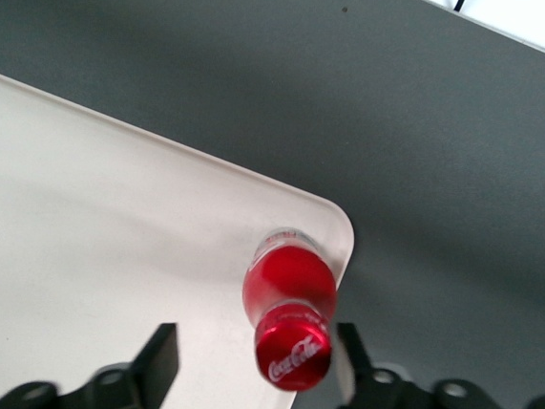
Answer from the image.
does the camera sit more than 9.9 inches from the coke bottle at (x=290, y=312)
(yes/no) no
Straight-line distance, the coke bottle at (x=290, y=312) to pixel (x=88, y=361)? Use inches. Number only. 10
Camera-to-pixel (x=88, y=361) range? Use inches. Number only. 12
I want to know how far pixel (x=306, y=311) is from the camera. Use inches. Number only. 6
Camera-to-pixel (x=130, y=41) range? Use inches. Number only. 12
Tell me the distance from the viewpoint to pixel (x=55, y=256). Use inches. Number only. 12
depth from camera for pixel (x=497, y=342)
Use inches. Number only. 13
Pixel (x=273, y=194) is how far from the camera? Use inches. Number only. 12
